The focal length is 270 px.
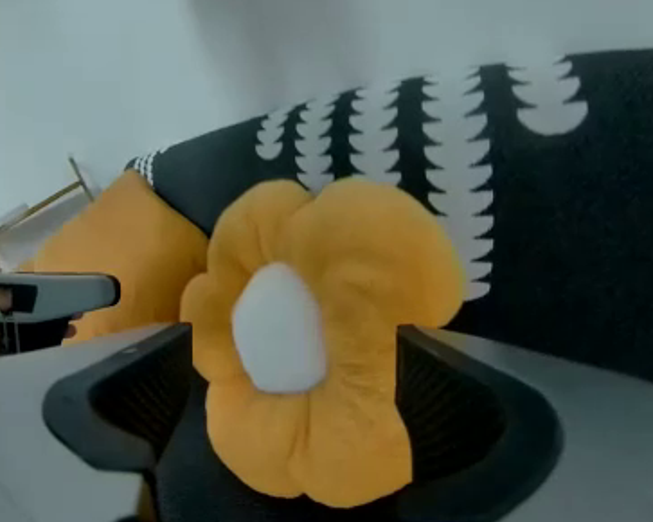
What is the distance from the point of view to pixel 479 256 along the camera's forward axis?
190 mm

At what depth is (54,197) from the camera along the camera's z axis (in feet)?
2.64

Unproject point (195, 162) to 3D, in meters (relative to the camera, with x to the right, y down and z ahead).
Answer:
(-0.228, -0.164, 0.411)

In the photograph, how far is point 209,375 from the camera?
289mm

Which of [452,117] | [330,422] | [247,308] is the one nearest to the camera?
[452,117]

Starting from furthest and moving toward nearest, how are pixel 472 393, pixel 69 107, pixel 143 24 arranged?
pixel 69 107, pixel 143 24, pixel 472 393

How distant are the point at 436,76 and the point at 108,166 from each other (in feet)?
4.36

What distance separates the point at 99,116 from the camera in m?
0.67

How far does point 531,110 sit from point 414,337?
16.2 cm

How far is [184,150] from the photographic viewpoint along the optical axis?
443 millimetres

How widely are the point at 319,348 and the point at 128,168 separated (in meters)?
0.85

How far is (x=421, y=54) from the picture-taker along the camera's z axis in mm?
192

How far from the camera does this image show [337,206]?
7.37 inches

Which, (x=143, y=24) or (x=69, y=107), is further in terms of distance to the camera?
(x=69, y=107)

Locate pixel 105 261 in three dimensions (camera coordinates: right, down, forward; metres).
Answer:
(-0.386, 0.022, 0.393)

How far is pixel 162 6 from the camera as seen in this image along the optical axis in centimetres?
26.8

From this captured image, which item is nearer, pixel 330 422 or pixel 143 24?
pixel 330 422

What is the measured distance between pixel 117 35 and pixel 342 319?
0.74 m

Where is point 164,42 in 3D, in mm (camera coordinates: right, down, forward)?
(-287, -379, 323)

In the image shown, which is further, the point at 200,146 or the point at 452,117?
the point at 200,146

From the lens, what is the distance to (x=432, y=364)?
0.08 m

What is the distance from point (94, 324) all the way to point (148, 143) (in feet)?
1.68

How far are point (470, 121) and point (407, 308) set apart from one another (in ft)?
0.43
